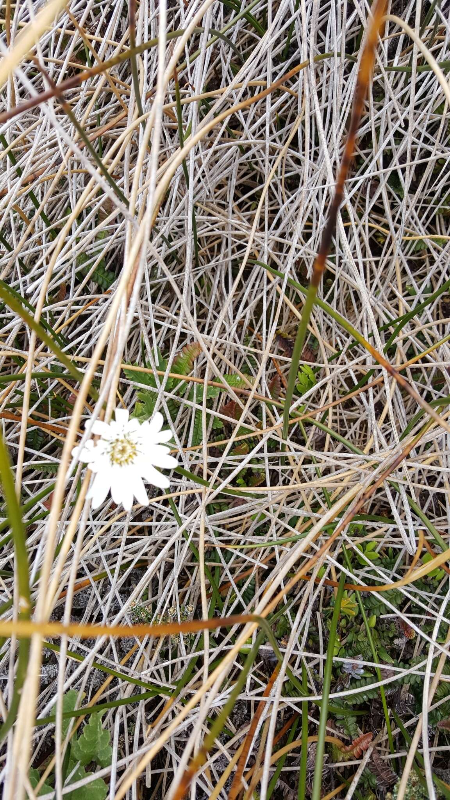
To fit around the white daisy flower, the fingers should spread 28mm.
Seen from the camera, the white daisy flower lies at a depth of 150mm.
